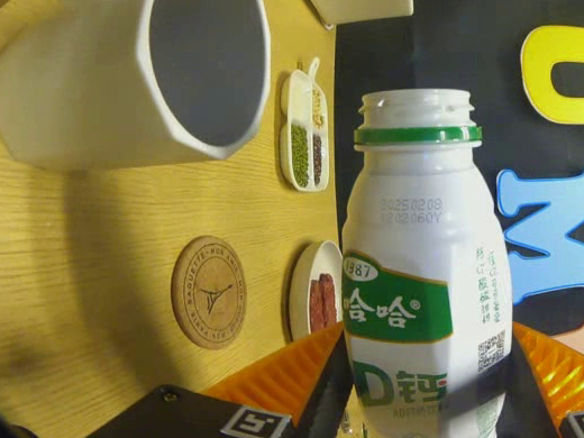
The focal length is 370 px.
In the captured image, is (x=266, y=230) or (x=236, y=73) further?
(x=266, y=230)

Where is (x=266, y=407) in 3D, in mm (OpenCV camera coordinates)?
(-13, 62, 95)

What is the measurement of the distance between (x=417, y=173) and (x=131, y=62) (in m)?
0.083

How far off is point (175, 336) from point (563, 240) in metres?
0.899

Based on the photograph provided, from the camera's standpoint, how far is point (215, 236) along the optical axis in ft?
1.061

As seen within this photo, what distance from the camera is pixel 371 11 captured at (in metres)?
0.594

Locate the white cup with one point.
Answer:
(137, 62)

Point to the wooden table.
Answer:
(8,247)

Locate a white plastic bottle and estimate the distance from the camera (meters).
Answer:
[423,292], 0.089 meters

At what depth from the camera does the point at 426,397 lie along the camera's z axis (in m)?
0.098

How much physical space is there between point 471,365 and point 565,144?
0.923 metres

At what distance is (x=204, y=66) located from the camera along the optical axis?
0.153m

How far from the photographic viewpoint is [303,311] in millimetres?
428

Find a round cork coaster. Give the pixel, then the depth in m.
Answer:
[209, 292], 0.301 m

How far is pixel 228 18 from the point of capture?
142 millimetres

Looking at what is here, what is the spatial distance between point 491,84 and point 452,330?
0.916m

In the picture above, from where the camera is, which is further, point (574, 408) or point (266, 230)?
point (266, 230)

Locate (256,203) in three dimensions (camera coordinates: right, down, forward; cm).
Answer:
(-4.2, -1.9, 43.2)

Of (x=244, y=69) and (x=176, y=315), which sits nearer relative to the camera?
(x=244, y=69)

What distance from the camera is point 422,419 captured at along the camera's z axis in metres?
0.102

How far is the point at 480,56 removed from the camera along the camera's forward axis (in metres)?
0.769
